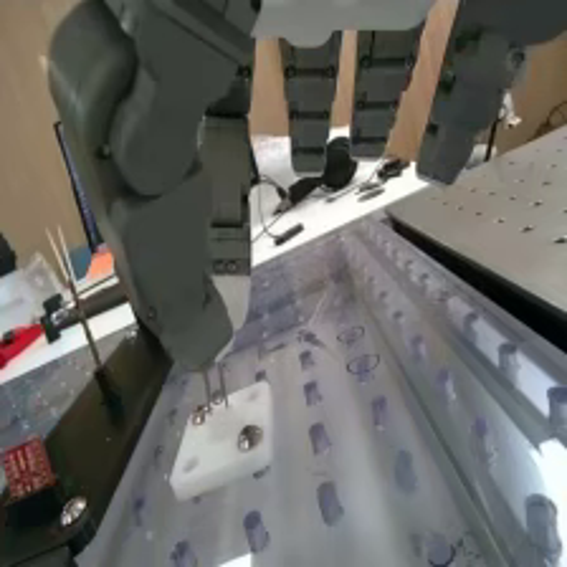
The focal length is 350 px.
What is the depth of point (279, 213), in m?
0.97
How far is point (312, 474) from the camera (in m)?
0.12
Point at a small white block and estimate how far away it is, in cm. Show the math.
Location: (208, 456)
Opposite edges: (175, 462), (273, 421)
Size in pixels = √((273 − 175)² + (462 − 421)²) = 106 px
True size ≈ 4.1 cm
Depth = focal length × true size ÷ size in pixels = 350 × 4.1 ÷ 106 = 13.5 cm
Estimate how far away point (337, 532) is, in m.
0.10
